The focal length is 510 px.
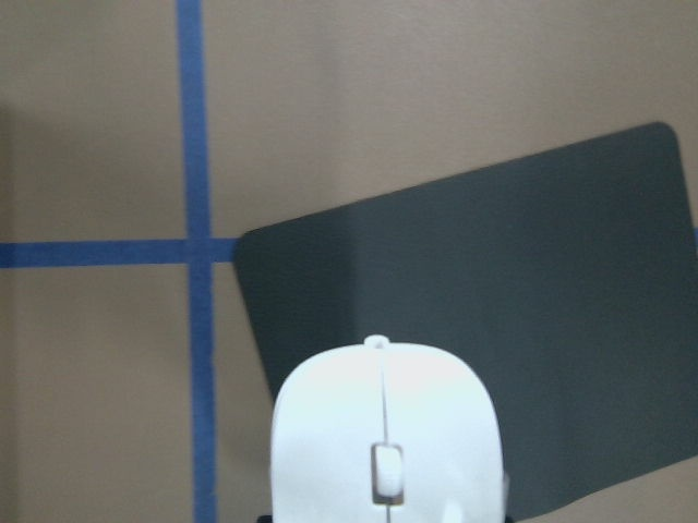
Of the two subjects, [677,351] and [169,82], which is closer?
[169,82]

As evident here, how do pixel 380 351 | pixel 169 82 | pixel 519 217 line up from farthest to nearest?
pixel 519 217
pixel 169 82
pixel 380 351

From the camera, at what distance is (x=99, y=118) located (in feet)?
0.68

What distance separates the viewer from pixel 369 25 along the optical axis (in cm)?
21.7

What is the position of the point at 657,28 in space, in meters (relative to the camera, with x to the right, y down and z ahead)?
(0.143, -0.109, 0.233)

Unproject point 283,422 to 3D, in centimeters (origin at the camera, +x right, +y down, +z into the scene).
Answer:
(-1.7, 4.1, 13.1)

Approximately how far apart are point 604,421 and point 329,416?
7.04 inches

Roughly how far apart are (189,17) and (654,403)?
0.28 metres

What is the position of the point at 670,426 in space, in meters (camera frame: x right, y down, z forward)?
(0.160, 0.081, 0.251)

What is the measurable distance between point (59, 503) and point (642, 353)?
0.28m

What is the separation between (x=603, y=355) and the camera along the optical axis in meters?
0.24

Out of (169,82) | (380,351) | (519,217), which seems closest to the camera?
(380,351)

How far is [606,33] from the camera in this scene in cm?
23.0

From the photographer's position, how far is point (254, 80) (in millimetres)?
213

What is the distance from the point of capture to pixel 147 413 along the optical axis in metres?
0.22

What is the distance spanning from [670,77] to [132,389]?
0.28 metres

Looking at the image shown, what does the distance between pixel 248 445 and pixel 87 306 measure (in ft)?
0.30

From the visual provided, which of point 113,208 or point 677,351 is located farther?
point 677,351

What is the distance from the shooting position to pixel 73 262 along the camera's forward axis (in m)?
0.21

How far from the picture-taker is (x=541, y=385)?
240 mm

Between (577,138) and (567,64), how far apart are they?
3.4cm

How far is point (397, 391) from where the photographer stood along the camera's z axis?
0.422 ft
